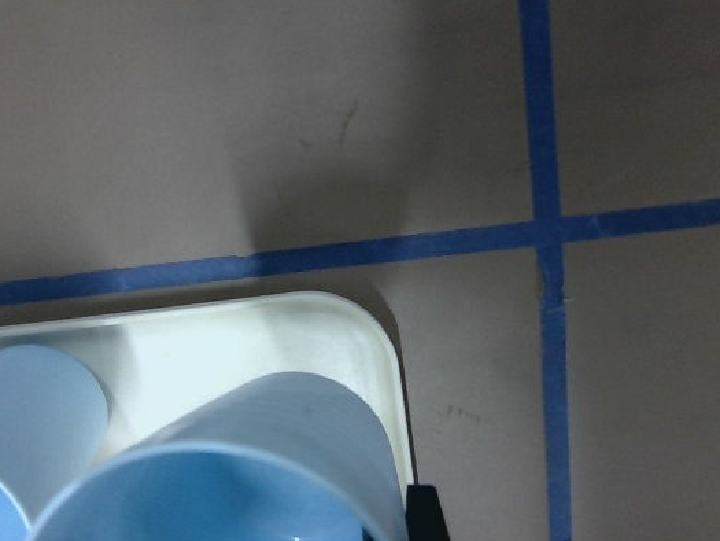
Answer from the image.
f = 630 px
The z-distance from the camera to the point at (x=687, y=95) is 21.7 cm.
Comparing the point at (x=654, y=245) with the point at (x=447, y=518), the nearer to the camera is the point at (x=654, y=245).
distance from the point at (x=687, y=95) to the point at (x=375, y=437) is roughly 15.5 cm
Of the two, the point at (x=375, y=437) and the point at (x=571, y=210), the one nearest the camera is the point at (x=375, y=437).
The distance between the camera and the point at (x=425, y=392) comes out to 25.7 cm.
